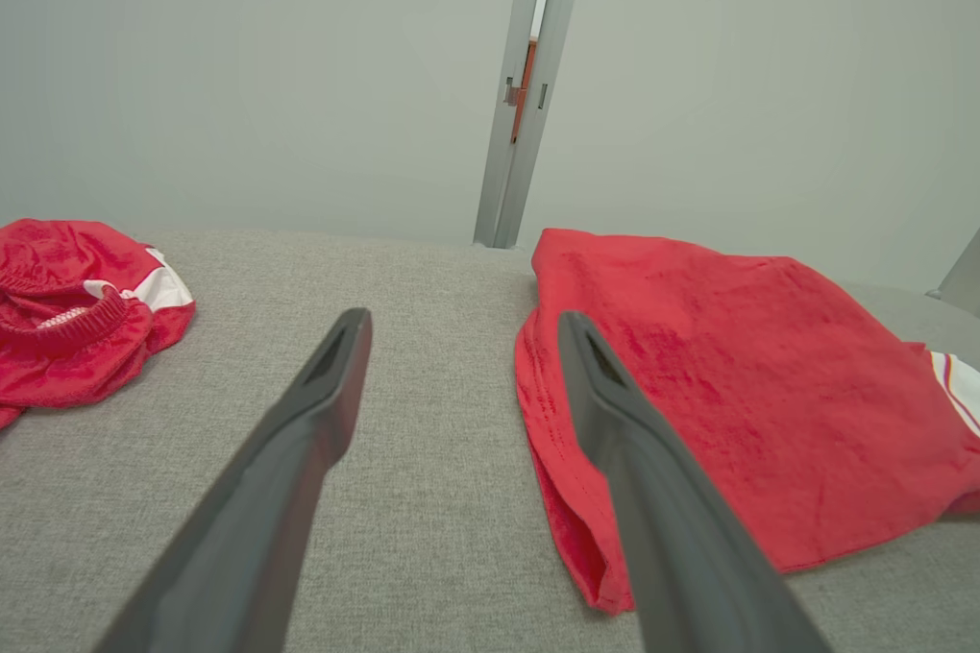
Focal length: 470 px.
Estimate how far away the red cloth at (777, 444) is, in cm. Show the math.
Actual size ≈ 17.4 cm
Endpoints: (732, 256), (806, 566)
Size in the image = √((806 - 732)² + (566 - 256)²) = 319 px
Distance from the camera = focal length · actual size / size in the image = 470 · 17.4 / 319 = 25.6 cm
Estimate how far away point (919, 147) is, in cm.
78.9
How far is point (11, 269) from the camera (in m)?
0.271
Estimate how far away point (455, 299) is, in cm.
36.9
